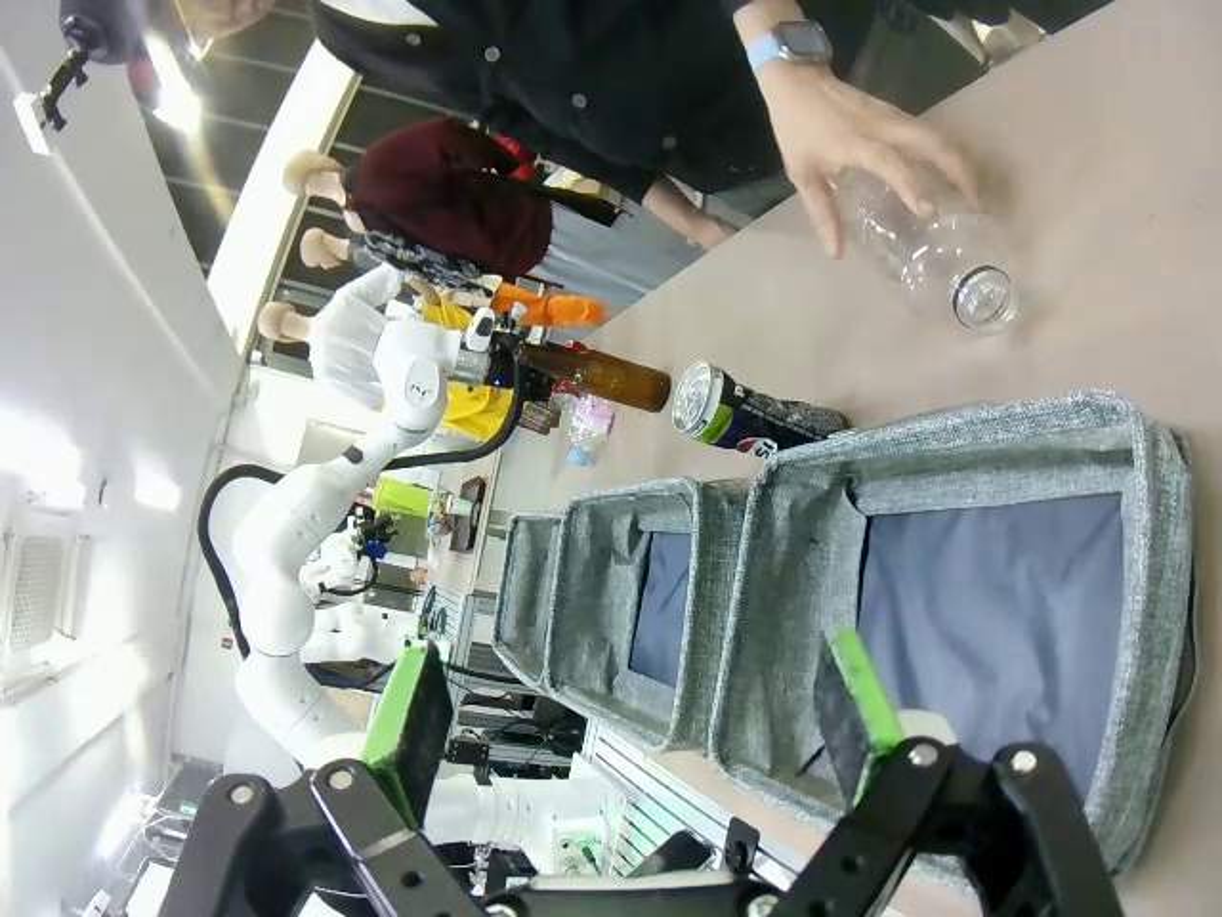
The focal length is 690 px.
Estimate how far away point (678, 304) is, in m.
0.884
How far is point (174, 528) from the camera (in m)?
4.258
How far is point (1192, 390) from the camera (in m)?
0.254
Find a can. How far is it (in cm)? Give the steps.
Pixel: (718, 411)
Opposite edges: (745, 452), (766, 396)
Apparent size = √((766 − 745)² + (452 − 396)²) = 60 px
Real size ≈ 4.4 cm
Depth = focal length × real size / apparent size = 690 × 4.4 / 60 = 50.6 cm
